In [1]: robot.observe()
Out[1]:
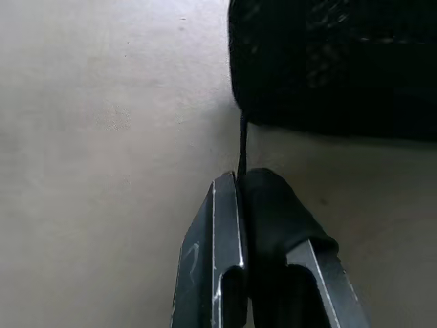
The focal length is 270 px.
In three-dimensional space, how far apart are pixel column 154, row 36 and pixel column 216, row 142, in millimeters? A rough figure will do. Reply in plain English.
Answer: Pixel column 154, row 36 and pixel column 216, row 142 are 78 millimetres apart.
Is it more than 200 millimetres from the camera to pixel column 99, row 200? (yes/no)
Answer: No
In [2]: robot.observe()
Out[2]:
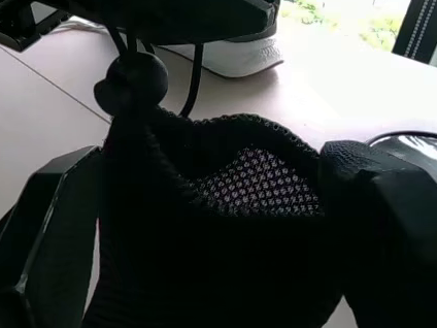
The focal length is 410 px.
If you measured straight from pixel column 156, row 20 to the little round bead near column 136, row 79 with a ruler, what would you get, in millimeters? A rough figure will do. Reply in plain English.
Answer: A string stretched from pixel column 156, row 20 to the little round bead near column 136, row 79 would measure 17 millimetres.
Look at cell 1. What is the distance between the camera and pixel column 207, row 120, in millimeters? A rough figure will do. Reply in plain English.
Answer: The depth of pixel column 207, row 120 is 120 millimetres.
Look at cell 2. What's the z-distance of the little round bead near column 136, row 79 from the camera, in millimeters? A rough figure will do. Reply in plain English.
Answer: In camera coordinates, the little round bead near column 136, row 79 has a depth of 111 millimetres.
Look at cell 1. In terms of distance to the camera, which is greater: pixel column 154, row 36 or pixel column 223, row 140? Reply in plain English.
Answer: Between pixel column 154, row 36 and pixel column 223, row 140, the one lying at greater depth is pixel column 154, row 36.
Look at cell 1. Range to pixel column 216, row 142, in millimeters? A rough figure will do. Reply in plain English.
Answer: Judging by eye, pixel column 216, row 142 is 115 millimetres from the camera.
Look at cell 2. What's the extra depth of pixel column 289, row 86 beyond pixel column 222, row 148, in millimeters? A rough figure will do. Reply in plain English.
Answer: Compared with pixel column 222, row 148, pixel column 289, row 86 is farther from the lens by 346 millimetres.
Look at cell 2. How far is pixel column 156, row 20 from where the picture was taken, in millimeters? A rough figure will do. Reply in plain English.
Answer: From where the picture was taken, pixel column 156, row 20 is about 106 millimetres away.
